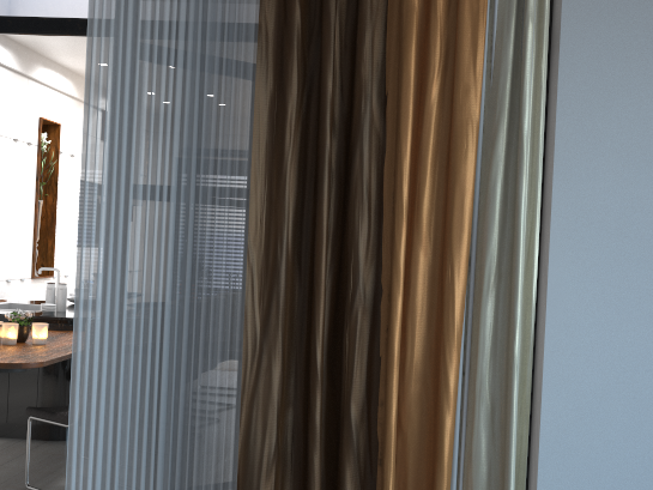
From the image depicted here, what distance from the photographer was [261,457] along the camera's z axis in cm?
292

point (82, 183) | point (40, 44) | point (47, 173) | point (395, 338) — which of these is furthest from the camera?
point (47, 173)

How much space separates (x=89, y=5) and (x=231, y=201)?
72cm

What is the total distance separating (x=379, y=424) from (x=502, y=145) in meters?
0.86

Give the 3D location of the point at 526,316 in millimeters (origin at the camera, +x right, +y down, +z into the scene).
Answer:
(564, 203, 3007)

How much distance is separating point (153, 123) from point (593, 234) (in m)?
1.32

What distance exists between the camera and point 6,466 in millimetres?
6527

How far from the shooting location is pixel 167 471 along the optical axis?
10.2ft

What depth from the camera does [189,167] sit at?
3.12m

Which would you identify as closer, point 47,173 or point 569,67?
point 569,67

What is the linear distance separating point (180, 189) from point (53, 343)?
3.57 m

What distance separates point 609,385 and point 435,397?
1.67 feet

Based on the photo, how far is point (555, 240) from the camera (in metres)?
3.06

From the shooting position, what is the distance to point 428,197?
9.85 feet

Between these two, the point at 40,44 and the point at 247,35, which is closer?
the point at 247,35

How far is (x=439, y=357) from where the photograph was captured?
9.72 feet

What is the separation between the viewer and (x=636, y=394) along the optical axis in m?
3.04

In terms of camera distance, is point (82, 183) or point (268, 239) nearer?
point (268, 239)

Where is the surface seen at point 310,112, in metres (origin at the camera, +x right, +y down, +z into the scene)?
(-0.04, -0.38, 3.02)

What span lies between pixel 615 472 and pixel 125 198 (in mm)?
1627

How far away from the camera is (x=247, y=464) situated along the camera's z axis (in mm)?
2907

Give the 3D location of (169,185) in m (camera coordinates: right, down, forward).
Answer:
(-0.46, -0.18, 3.13)

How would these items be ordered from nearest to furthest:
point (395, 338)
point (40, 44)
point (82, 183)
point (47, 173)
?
1. point (395, 338)
2. point (82, 183)
3. point (40, 44)
4. point (47, 173)
